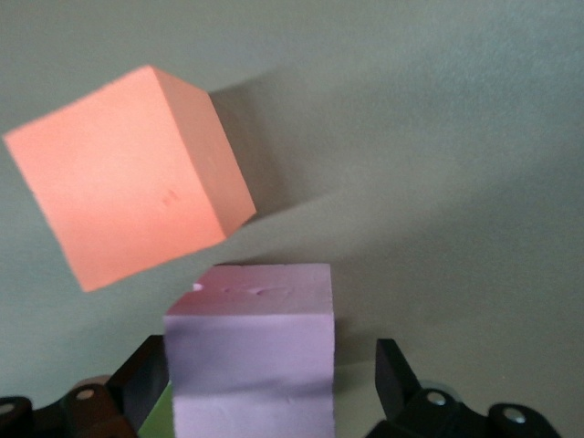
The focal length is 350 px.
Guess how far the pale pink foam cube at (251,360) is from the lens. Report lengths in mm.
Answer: 126 millimeters
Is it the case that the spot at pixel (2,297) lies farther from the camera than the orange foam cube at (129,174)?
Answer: yes
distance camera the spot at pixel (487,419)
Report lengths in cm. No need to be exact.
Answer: 10 centimeters
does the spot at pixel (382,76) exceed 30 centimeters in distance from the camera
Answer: no
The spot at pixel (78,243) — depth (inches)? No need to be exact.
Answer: 5 inches
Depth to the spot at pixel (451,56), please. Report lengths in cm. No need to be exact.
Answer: 16 centimeters
